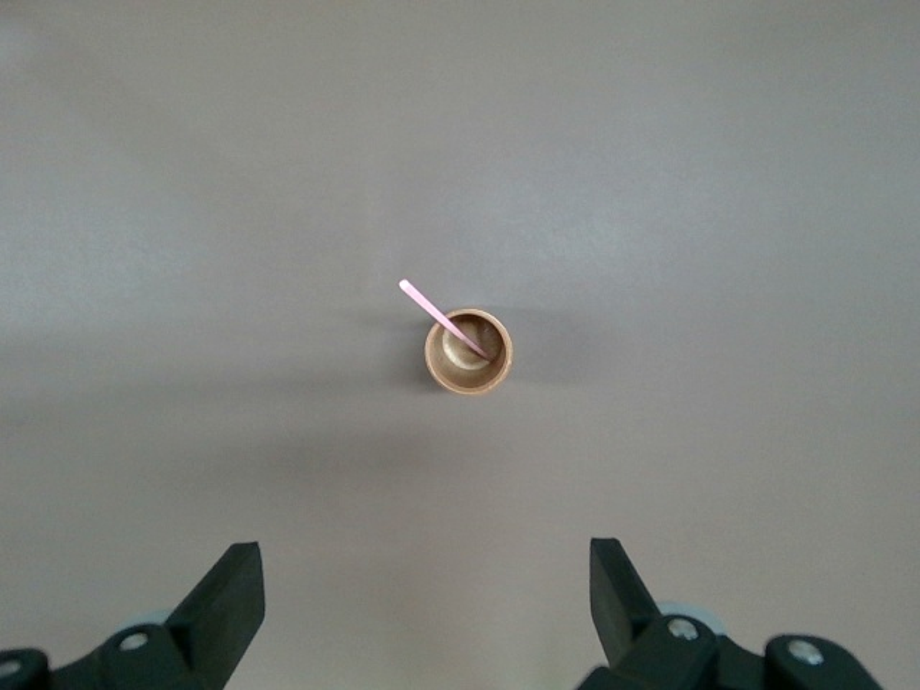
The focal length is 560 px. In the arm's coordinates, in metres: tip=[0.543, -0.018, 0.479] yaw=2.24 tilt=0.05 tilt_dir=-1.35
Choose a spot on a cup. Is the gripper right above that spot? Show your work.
Cup: at (467, 374)
Where the gripper would land: (469, 362)
Offset right in the image: about -0.001 m
Offset up in the image: about -0.009 m
Image right, in the arm's axes = (cos(yaw), sin(yaw)) = (cos(2.24), sin(2.24)) = (-0.620, 0.784)
Image up, in the arm's axes = (-sin(yaw), cos(yaw)) = (-0.784, -0.620)
Move = offset right * image right + offset up * image up = -0.001 * (-0.620, 0.784) + (-0.009) * (-0.784, -0.620) = (0.008, 0.005) m
Target = tip + move = (0.543, -0.018) + (0.008, 0.005) = (0.551, -0.013) m
Distance to move = sqrt(0.008^2 + 0.005^2) = 0.009 m
Lined up (within 0.02 m)? 0.009 < 0.02, so yes
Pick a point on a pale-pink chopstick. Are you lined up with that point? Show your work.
Pale-pink chopstick: at (439, 316)
Where the gripper would land: (469, 362)
Offset right in the image: about -0.026 m
Offset up in the image: about 0.055 m
Image right, in the arm's axes = (cos(yaw), sin(yaw)) = (cos(2.24), sin(2.24)) = (-0.620, 0.784)
Image up, in the arm's axes = (-sin(yaw), cos(yaw)) = (-0.784, -0.620)
Move = offset right * image right + offset up * image up = -0.026 * (-0.620, 0.784) + 0.055 * (-0.784, -0.620) = (-0.027, -0.054) m
Target = tip + move = (0.543, -0.018) + (-0.027, -0.054) = (0.516, -0.072) m
Distance to move = sqrt((-0.027)^2 + (-0.054)^2) = 0.060 m
Lined up (within 0.02 m)? 0.060 >= 0.02, so no
